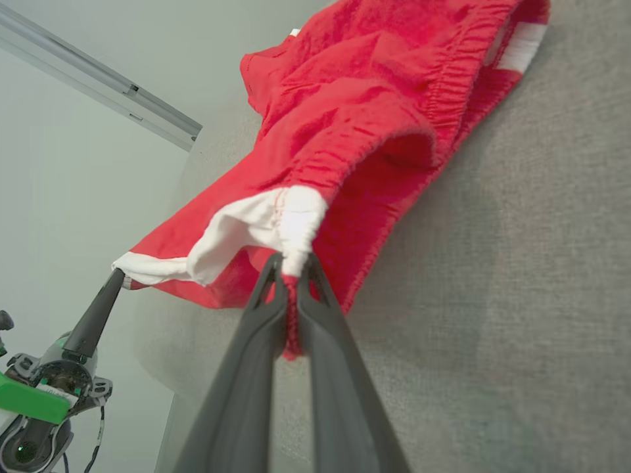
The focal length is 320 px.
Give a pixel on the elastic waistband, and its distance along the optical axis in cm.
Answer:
(451, 86), 16.2 cm

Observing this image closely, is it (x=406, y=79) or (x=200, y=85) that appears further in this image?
(x=200, y=85)

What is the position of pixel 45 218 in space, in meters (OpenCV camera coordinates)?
(-0.672, -0.045, 0.740)

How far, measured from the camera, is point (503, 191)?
154 millimetres

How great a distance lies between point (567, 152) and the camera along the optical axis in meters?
0.141

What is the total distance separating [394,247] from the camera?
0.601 feet

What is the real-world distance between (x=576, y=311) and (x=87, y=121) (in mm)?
1085

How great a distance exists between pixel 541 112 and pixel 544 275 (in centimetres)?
7.4

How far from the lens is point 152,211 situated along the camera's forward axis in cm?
94.2

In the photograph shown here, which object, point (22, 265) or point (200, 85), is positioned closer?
point (22, 265)

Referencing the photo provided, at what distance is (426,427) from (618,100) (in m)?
0.157

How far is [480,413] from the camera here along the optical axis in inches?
5.46

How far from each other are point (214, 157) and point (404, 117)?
1.276ft

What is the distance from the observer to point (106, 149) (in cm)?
87.0

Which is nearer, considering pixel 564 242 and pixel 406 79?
pixel 564 242

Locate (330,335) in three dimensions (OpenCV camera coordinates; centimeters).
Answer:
(0.3, 2.2, 7.3)

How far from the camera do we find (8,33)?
738mm

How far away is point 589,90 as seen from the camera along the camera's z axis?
14.2 centimetres
